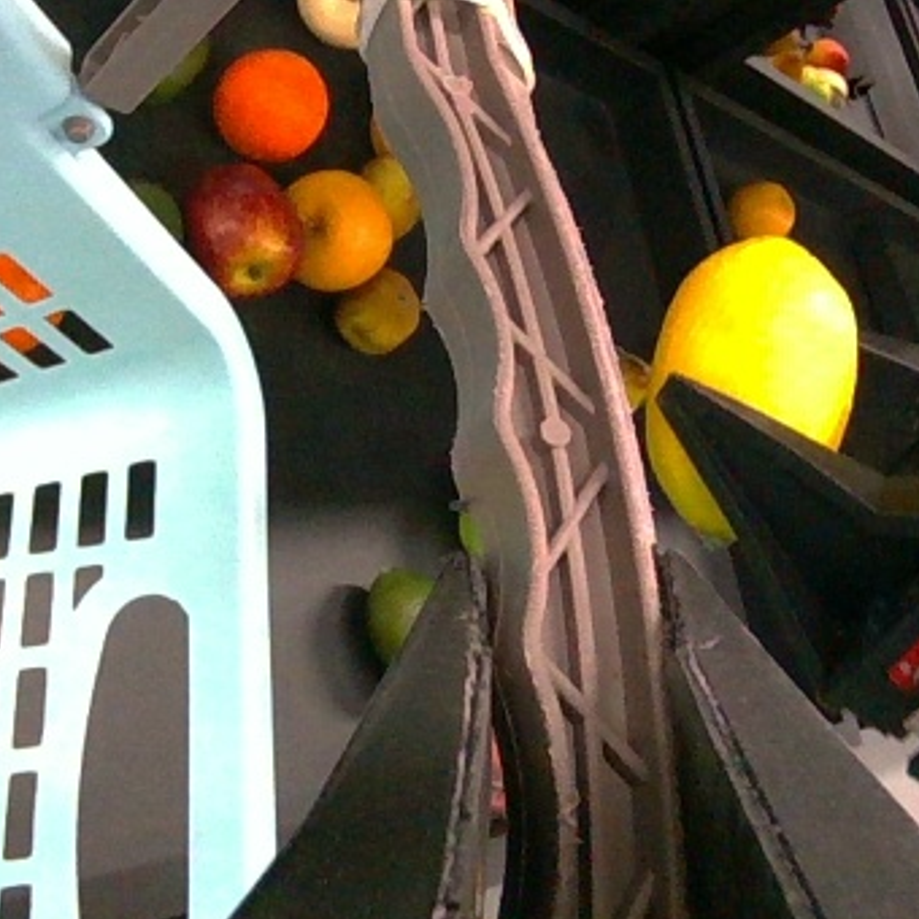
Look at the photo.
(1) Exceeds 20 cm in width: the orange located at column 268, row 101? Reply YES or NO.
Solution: NO
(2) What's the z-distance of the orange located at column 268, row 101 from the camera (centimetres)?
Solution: 72.2 cm
